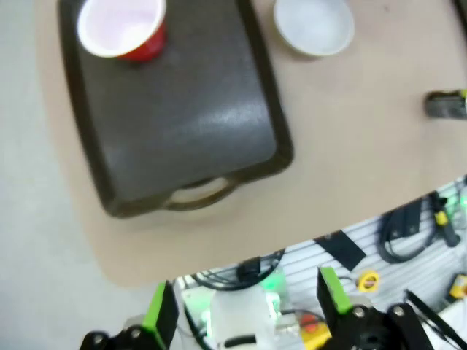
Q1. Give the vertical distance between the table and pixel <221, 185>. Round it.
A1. 0 cm

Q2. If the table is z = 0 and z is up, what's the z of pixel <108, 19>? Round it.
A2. 11 cm

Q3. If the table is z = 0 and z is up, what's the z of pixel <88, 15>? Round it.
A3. 11 cm

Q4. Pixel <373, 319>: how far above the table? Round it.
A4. 30 cm

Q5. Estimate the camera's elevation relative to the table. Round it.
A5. 38 cm

